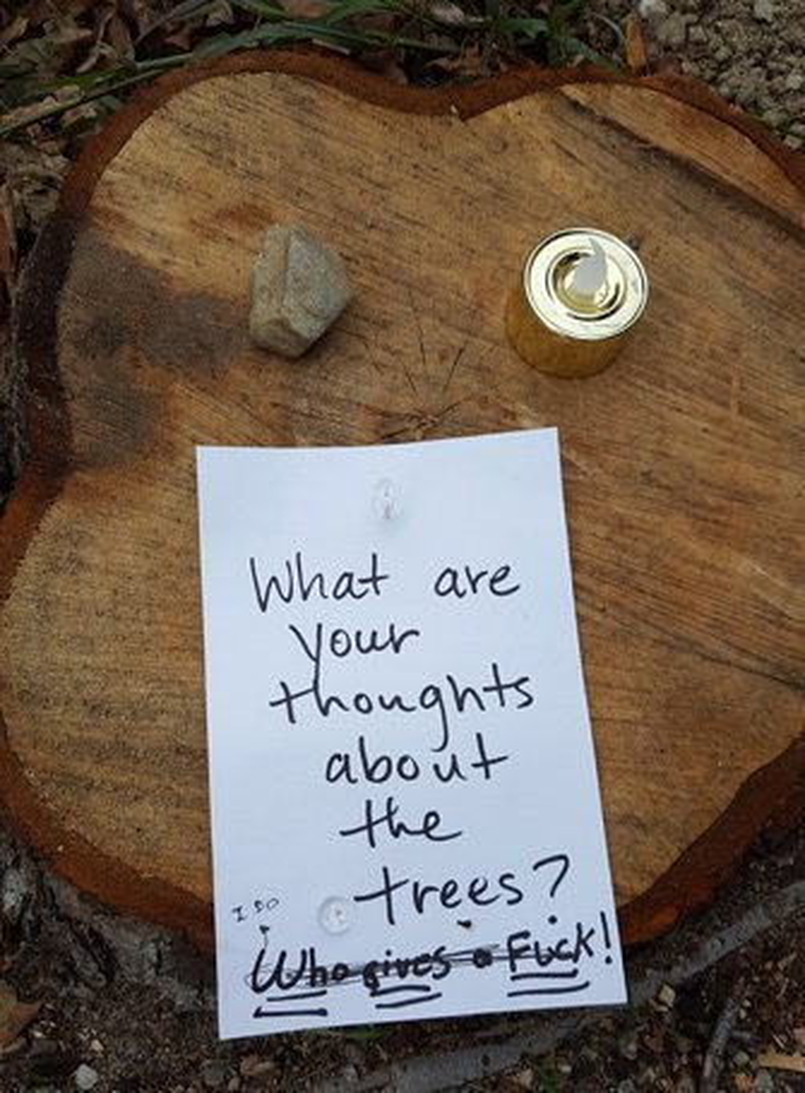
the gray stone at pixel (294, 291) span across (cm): 3
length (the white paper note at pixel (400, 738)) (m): 0.16
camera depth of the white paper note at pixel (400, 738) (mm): 501
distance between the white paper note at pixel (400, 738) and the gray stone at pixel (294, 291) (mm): 128
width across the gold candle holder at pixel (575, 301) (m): 0.03
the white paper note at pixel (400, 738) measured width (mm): 106
